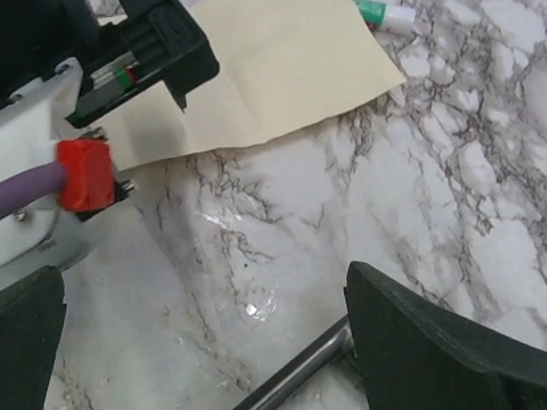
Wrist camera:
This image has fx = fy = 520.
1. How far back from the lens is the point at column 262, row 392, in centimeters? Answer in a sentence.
The range from the camera to the point at column 262, row 392 is 25.7 cm.
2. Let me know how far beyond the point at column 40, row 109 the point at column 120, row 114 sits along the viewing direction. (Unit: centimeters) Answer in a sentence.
How much farther the point at column 120, row 114 is than the point at column 40, row 109 from the camera: 20.5 cm.
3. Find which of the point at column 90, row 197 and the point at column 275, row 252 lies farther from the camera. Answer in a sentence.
Of the two, the point at column 90, row 197 and the point at column 275, row 252, the farther is the point at column 275, row 252.
